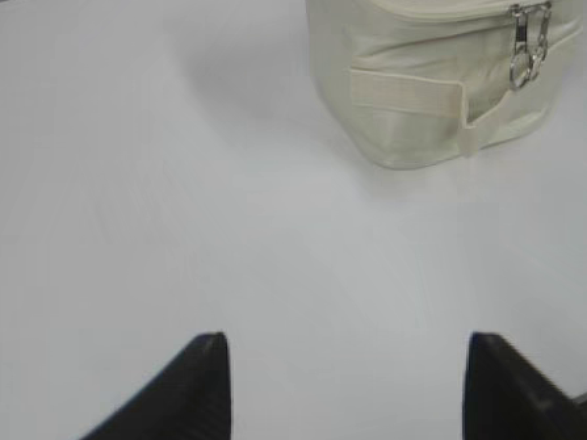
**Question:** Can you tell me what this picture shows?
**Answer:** A cream bag with metal zipper pulls sits on a plain pale surface, with two dark gripper fingers blurred at the bottom edge.

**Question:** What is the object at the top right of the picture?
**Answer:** A cream-colored bag.

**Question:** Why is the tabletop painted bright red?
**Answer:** It isn't red; it's white.

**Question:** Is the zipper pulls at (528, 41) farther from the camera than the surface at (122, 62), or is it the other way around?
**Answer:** surface at (122, 62)

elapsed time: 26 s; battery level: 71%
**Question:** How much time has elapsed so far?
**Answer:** 26 seconds.

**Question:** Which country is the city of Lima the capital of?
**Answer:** Peru.

